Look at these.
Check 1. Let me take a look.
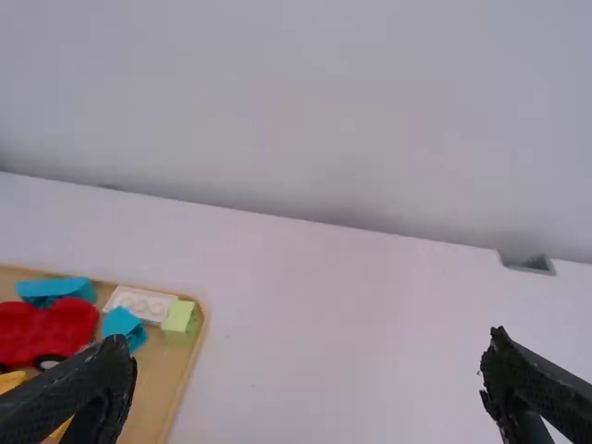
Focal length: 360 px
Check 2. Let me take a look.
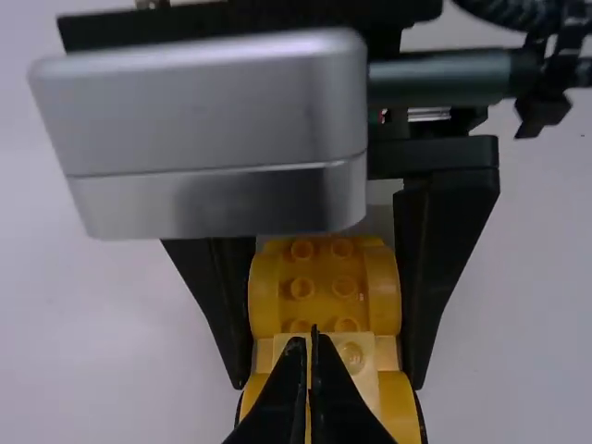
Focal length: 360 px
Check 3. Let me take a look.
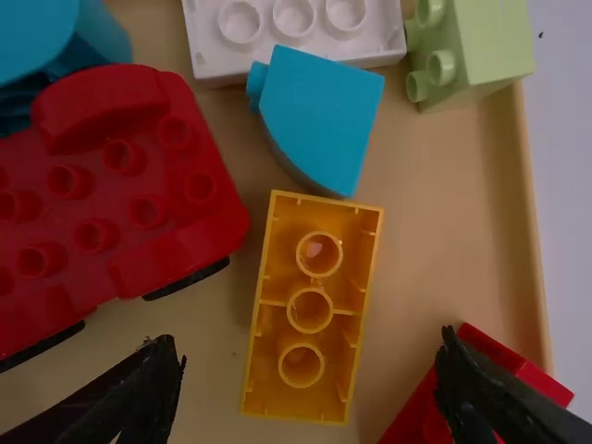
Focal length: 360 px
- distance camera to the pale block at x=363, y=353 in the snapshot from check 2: 12 cm.
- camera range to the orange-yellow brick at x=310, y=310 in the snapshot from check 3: 11 cm.
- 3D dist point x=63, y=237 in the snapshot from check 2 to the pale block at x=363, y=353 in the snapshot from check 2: 17 cm.
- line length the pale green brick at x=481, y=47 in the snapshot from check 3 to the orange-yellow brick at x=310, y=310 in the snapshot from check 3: 9 cm.
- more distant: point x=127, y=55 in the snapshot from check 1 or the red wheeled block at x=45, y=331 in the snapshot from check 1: Point x=127, y=55 in the snapshot from check 1.
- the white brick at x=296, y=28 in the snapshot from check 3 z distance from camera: 11 cm.
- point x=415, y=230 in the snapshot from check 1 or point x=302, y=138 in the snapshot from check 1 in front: Point x=302, y=138 in the snapshot from check 1.
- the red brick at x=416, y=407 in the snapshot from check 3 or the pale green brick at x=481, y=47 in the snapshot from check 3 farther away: The red brick.
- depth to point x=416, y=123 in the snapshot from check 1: 40 cm.
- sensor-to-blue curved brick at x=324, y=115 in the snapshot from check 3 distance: 9 cm.
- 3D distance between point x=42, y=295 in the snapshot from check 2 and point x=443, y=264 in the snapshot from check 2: 19 cm.
